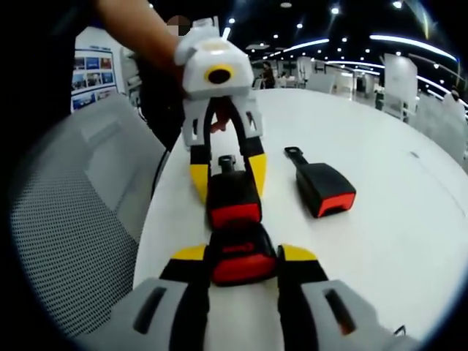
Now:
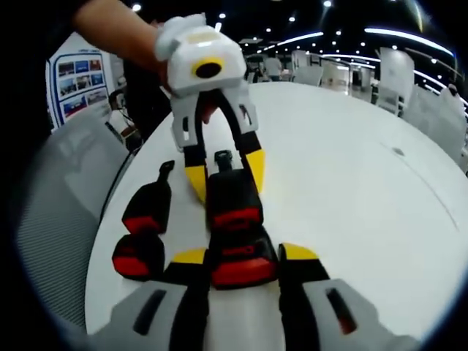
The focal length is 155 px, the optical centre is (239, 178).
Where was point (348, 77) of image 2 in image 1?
[352, 84]
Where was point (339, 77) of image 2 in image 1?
[343, 83]
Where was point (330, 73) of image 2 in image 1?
[334, 80]
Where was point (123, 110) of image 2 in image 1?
[137, 108]
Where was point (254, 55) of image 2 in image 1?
[259, 61]
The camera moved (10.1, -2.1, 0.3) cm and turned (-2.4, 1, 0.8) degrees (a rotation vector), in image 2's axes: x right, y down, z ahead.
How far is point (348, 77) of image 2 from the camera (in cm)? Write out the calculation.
Match in image 1: (352, 84)
Lens distortion: too large to triangulate
Estimated depth ~ 372.6 cm
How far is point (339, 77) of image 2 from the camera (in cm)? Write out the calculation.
Match in image 1: (343, 83)
Lens distortion: too large to triangulate
Estimated depth ~ 389.8 cm
